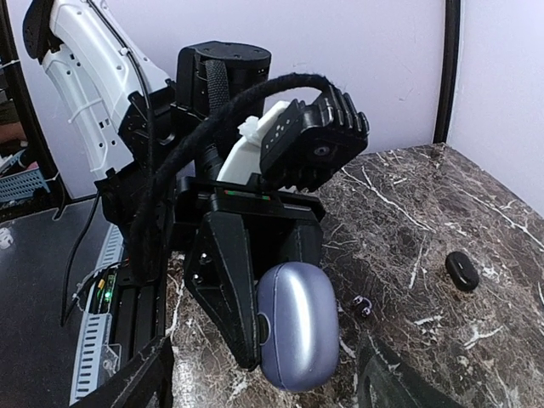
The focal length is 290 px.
What's the range from the camera to the point at column 472, row 282? Answer: roughly 0.308 metres
Is the point at column 497, row 133 more than 0.23 metres from where the picture was taken? Answer: yep
The point at column 166, row 93: more than 0.5 metres from the lens or not? Answer: nope
depth from camera for the point at column 376, row 380 Answer: roughly 0.076 metres
depth from camera for the point at column 417, row 172 Answer: roughly 0.567 metres
What's the distance to the point at column 116, row 221 from the camera position? Answer: roughly 0.388 metres
Estimate depth: the point at column 366, row 372. Answer: roughly 0.084 metres
